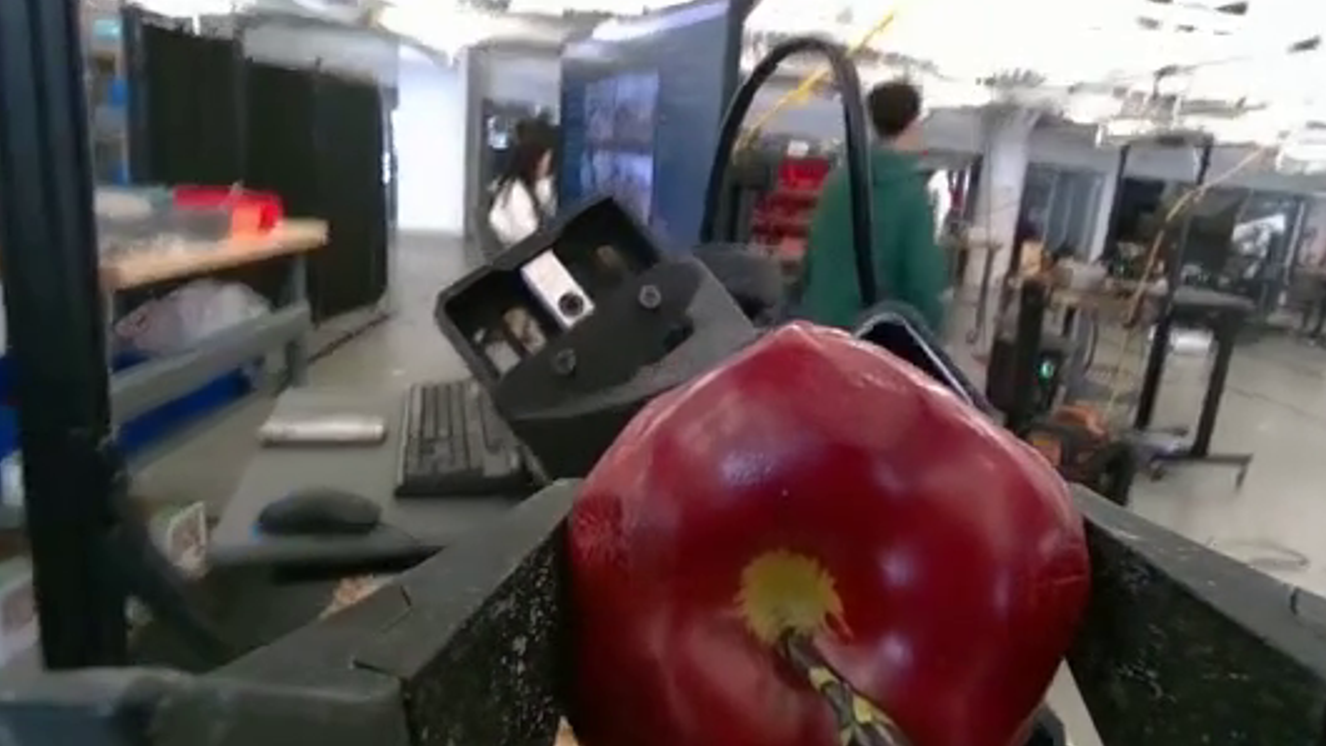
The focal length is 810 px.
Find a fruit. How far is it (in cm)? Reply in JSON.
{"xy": [829, 559], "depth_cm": 8.3}
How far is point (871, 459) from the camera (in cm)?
8.3
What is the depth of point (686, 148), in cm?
101.3
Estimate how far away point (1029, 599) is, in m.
0.082
